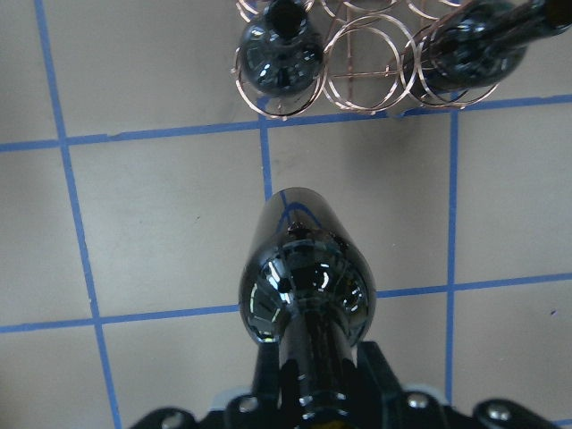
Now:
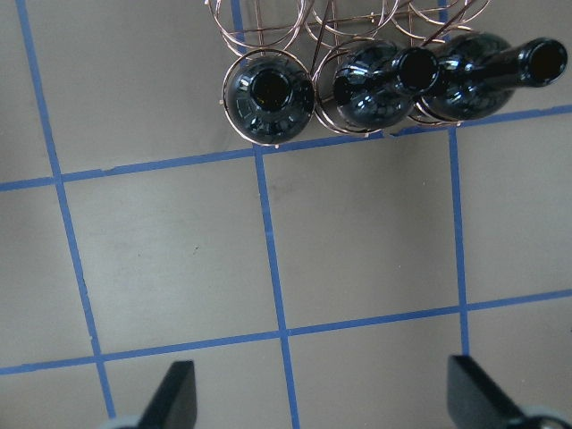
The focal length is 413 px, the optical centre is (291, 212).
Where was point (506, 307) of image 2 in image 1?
[492, 289]
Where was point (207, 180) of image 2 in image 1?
[212, 150]
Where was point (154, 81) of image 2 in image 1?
[163, 49]
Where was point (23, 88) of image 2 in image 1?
[31, 48]
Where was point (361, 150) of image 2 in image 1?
[364, 129]
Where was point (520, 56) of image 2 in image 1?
moved
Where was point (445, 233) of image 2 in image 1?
[440, 215]
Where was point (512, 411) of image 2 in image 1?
on the gripper
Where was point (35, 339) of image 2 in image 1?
[35, 299]
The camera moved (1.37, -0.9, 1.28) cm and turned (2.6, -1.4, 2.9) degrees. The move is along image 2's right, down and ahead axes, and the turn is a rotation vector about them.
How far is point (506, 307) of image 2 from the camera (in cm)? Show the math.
Same point in image 1: (492, 289)
Lens distortion: small
Without the rotation = (492, 289) rotated by (-2.6, 1.4, -2.9) degrees = (511, 299)
Parallax in y = 299 - 307 = -8 px, too small to triangulate
Estimated depth ≈ 54.4 cm
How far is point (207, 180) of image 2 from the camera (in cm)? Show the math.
Same point in image 1: (212, 150)
Lens distortion: small
Without the rotation = (212, 150) rotated by (-2.6, 1.4, -2.9) degrees = (220, 173)
Parallax in x = 220 - 207 = 13 px
Pixels from centre = 220 - 291 = -71 px
Depth = (focal length * move right - pixels from centre * move ahead) / parallax = (413 * 1.37 - (-71) * 1.28) / 13 = (565.81 - (-90.88)) / 13 = 656.69 / 13 = 50.5 cm
